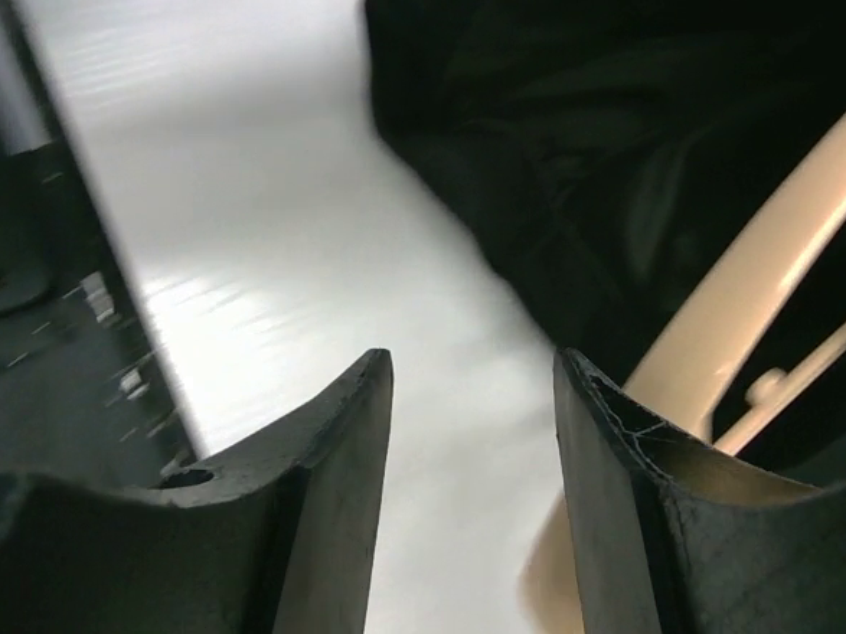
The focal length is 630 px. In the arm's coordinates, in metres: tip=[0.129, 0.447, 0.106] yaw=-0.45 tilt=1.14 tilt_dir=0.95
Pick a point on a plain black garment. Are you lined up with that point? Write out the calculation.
Plain black garment: pixel (614, 79)
Going straight down, the gripper lands at: (389, 386)
Gap right in the picture ≈ 0.076 m
Gap up in the picture ≈ 0.117 m
Picture right, in the arm's axes = (cos(yaw), sin(yaw)) = (cos(-0.45), sin(-0.45)) = (0.900, -0.435)
Picture up, in the arm's axes = (-sin(yaw), cos(yaw)) = (0.435, 0.900)
Move = gap right * picture right + gap up * picture up = 0.076 * (0.900, -0.435) + 0.117 * (0.435, 0.900) = (0.119, 0.072) m
Target = tip + move = (0.129, 0.447) + (0.119, 0.072) = (0.248, 0.519) m
Distance to move = sqrt(0.119^2 + 0.072^2) = 0.139 m
Lined up (within 0.02 m)? 0.139 >= 0.02, so no
